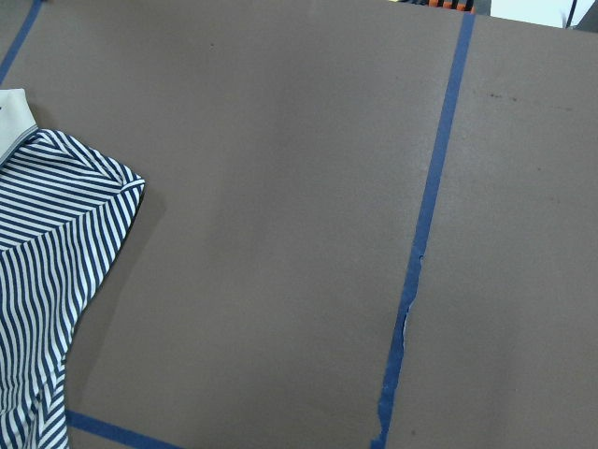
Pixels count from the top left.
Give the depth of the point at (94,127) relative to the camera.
Looking through the camera, the point at (94,127) is about 37.9 cm away.
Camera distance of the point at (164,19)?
From the viewpoint of this photo, the point at (164,19) is 40.4 cm away.
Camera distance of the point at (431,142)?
Measured from the camera, the point at (431,142) is 34.6 cm away.
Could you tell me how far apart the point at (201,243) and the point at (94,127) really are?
In the real scene, the point at (201,243) and the point at (94,127) are separated by 14.9 cm, point to point.
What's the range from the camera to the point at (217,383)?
The point at (217,383) has a depth from the camera of 30.7 cm.
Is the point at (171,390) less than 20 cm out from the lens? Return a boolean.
False
